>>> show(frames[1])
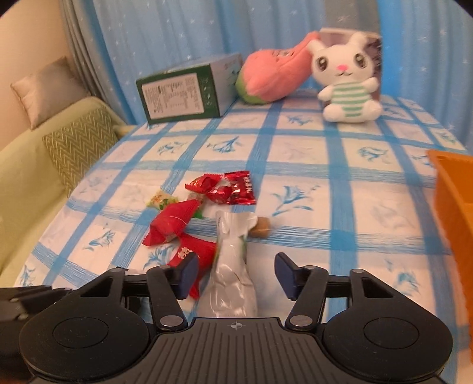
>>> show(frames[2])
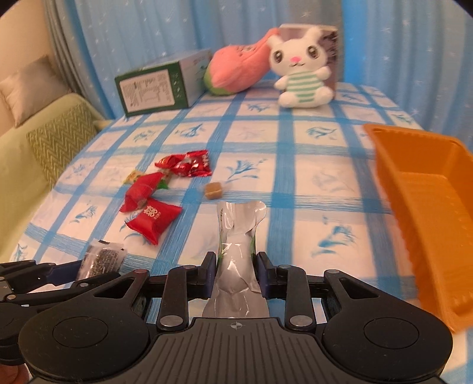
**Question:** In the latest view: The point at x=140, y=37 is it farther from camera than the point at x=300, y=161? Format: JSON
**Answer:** {"result": true}

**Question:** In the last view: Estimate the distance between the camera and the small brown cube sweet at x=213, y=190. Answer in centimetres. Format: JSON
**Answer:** {"result_cm": 28.5}

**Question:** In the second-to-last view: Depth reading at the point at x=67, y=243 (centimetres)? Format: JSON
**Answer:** {"result_cm": 27.1}

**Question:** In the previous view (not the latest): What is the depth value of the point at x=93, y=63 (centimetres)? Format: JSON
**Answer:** {"result_cm": 95.0}

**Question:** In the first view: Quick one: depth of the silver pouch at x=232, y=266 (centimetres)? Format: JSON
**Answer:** {"result_cm": 18.6}

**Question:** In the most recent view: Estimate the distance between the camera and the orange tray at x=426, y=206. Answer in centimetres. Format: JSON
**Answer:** {"result_cm": 22.6}

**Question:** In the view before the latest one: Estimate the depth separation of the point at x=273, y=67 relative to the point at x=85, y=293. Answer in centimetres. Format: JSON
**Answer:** {"result_cm": 36.2}

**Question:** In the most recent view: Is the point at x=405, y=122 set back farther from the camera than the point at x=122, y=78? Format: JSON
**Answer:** {"result": false}

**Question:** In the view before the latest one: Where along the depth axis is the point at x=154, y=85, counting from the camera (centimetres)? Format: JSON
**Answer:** {"result_cm": 44.8}

